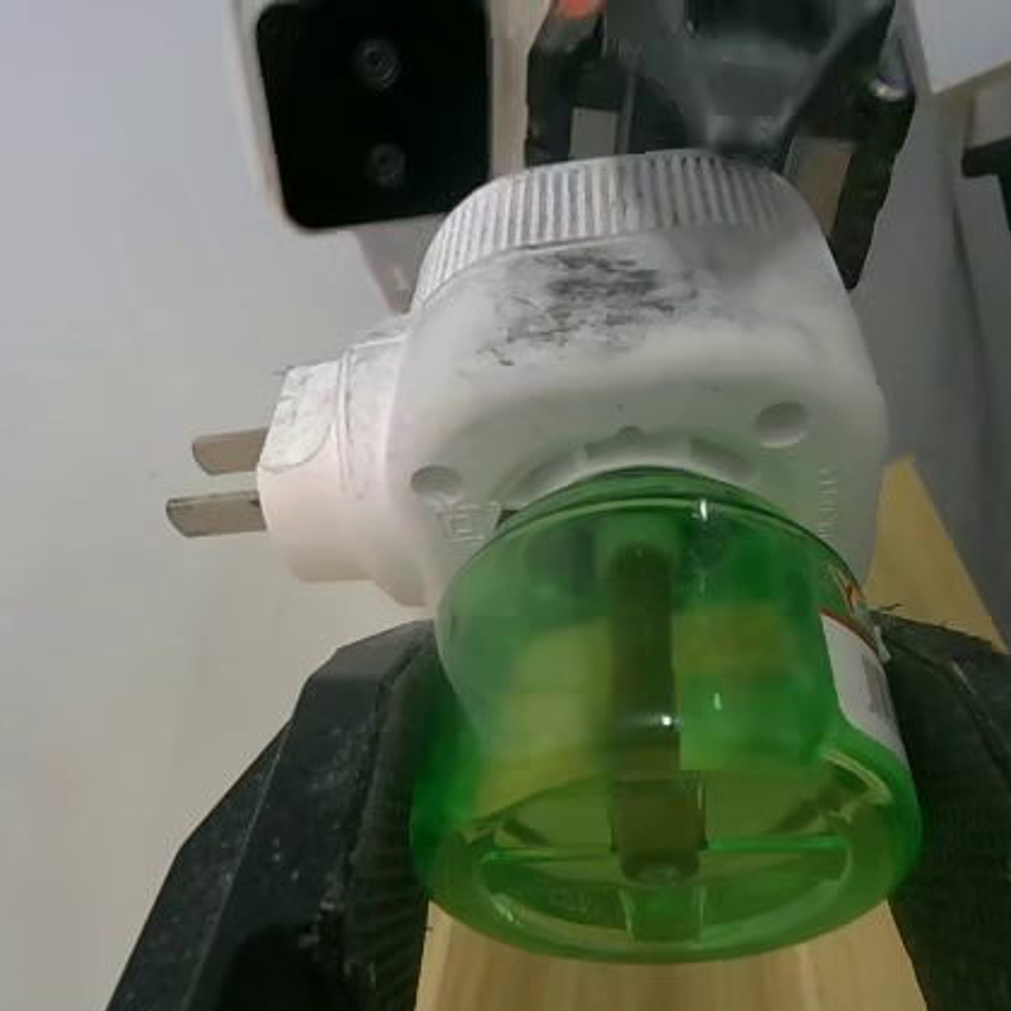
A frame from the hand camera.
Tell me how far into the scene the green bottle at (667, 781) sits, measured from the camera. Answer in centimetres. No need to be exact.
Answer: About 7 cm.
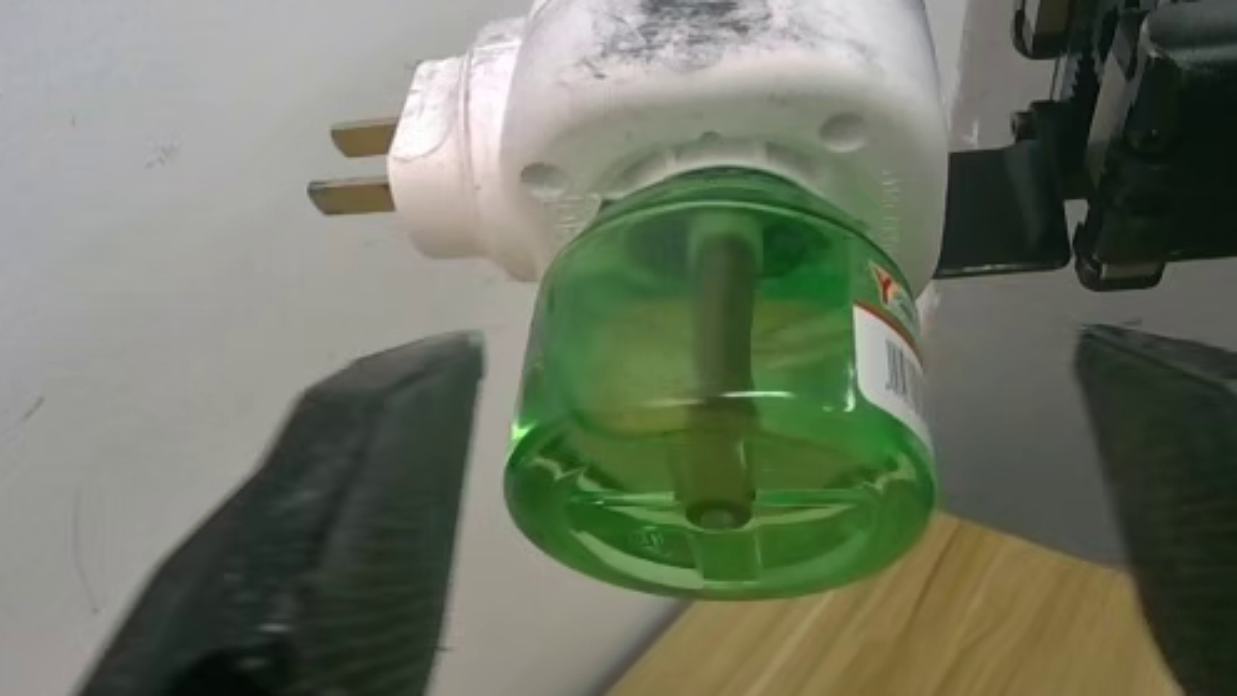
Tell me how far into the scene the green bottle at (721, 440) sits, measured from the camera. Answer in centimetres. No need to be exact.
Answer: About 9 cm.
